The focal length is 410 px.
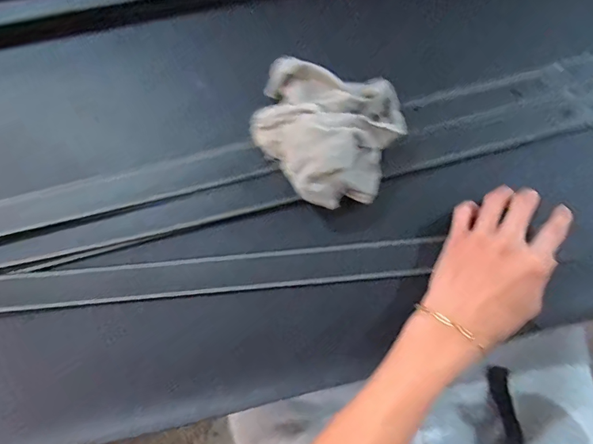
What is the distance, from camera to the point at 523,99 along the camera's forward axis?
1.328ft

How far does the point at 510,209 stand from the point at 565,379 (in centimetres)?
28.9

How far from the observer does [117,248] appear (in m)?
0.39

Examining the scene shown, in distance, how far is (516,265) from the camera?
1.033 ft

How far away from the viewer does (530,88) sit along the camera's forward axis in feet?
1.32

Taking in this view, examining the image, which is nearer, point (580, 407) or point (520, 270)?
point (520, 270)

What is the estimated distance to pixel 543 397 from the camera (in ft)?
1.56

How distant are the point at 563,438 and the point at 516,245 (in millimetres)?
272

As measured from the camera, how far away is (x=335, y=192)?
358 millimetres

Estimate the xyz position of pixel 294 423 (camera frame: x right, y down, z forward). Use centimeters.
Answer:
(-0.2, 20.6, 42.5)

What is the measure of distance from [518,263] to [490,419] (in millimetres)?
234

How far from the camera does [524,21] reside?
0.64 m

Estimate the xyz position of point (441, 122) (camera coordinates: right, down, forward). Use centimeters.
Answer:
(14.1, -9.8, 40.5)

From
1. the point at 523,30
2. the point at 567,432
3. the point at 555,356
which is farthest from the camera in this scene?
the point at 523,30

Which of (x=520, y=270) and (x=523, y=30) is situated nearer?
(x=520, y=270)

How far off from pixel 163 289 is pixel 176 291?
0.01 meters

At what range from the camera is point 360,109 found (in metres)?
0.36

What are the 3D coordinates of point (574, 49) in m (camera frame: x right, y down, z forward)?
(0.396, -0.245, 0.590)

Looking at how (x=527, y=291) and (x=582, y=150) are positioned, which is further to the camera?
(x=582, y=150)

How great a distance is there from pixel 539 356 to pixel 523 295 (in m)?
0.25

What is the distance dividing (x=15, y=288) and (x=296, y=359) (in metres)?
0.26

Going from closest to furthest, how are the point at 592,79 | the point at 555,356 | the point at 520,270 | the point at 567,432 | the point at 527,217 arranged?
the point at 520,270 → the point at 527,217 → the point at 592,79 → the point at 567,432 → the point at 555,356

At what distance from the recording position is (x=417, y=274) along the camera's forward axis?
37.3cm
